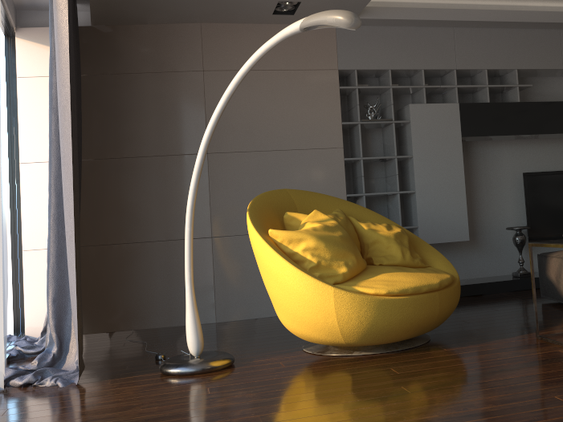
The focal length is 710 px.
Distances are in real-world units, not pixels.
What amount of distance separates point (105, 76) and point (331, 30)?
193 cm

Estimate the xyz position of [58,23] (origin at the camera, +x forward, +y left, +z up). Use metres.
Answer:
(4.11, 1.22, 1.05)

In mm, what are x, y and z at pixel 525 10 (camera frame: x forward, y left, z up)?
(6384, -2311, 1917)

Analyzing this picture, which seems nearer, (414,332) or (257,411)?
(257,411)

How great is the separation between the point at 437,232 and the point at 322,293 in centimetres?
282

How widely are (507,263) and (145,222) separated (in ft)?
11.3

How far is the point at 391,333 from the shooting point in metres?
3.87

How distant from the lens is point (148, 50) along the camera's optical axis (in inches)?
238

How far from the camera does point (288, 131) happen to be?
6118 millimetres

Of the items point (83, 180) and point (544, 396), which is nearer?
point (544, 396)

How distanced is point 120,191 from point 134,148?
14.5 inches

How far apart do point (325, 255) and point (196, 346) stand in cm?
88

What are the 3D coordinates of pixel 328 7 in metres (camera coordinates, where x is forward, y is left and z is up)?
(5.68, -0.37, 1.66)

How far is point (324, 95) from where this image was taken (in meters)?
6.17

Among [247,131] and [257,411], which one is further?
[247,131]

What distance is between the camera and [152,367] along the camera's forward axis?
4.31m

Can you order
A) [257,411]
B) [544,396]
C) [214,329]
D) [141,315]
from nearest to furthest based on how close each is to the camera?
[544,396] → [257,411] → [214,329] → [141,315]

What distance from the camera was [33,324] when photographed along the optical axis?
602 cm

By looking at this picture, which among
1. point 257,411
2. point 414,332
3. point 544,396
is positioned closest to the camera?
point 544,396

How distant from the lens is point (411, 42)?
20.7 ft

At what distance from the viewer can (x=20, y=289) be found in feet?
20.1

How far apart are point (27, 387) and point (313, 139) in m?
3.03

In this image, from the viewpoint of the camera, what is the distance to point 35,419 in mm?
3347
